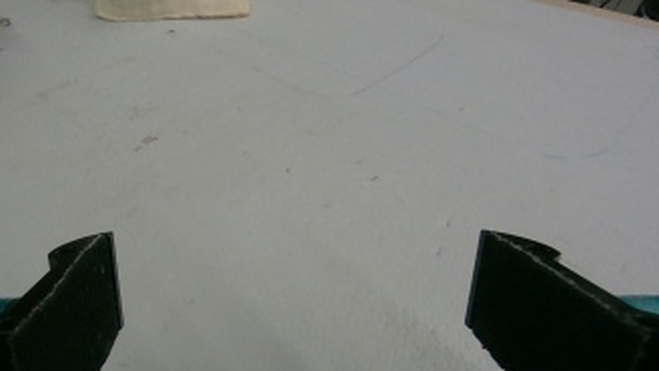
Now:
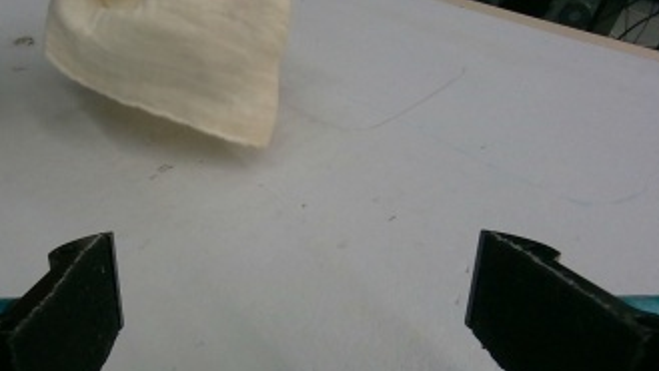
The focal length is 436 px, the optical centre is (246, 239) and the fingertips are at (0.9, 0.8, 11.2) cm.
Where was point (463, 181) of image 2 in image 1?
[442, 142]
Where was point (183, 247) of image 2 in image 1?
[170, 213]
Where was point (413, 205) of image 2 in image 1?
[395, 165]
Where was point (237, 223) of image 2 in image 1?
[222, 188]
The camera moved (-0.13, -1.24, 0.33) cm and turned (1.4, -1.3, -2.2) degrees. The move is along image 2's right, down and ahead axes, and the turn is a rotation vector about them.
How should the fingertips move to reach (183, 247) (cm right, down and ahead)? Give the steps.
Match in image 1: (170, 213)
Lens distortion: small
Without the rotation = (170, 213) rotated by (-1.4, 1.3, 2.2) degrees = (181, 221)
Disparity in y = 221 - 247 = -26 px
Pixels from centre = 221 - 239 = -18 px
Depth = (focal length * move down - pixels from centre * move ahead) / disparity = (436 * (-1.24) - (-18) * 0.33) / (-26) = (-540.64 - (-5.94)) / (-26) = -534.7 / (-26) = 20.6 cm
Right of the camera = (x - centre x) * depth / focal length = (183 - 246) * 20.6 / 436 = -3.0 cm
Down from the camera = (y - centre y) * depth / focal length = (247 - 239) * 20.6 / 436 = 0.4 cm
Offset = (right, down, depth) - fingertips = (-3.0, 0.4, 20.6) - (0.9, 0.8, 11.2) = (-3.9, -0.4, 9.4) cm
Between the fingers? no
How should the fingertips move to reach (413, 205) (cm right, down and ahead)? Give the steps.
Match in image 1: (395, 165)
Lens distortion: small
Without the rotation = (395, 165) rotated by (-1.4, 1.3, 2.2) degrees = (408, 181)
Disparity in y = 181 - 205 = -24 px
Pixels from centre = 181 - 239 = -58 px
Depth = (focal length * move down - pixels from centre * move ahead) / disparity = (436 * (-1.24) - (-58) * 0.33) / (-24) = (-540.64 - (-19.14)) / (-24) = -521.5 / (-24) = 21.7 cm
Right of the camera = (x - centre x) * depth / focal length = (413 - 246) * 21.7 / 436 = 8.3 cm
Down from the camera = (y - centre y) * depth / focal length = (205 - 239) * 21.7 / 436 = -1.7 cm
Offset = (right, down, depth) - fingertips = (8.3, -1.7, 21.7) - (0.9, 0.8, 11.2) = (7.4, -2.5, 10.5) cm
Between the fingers? no
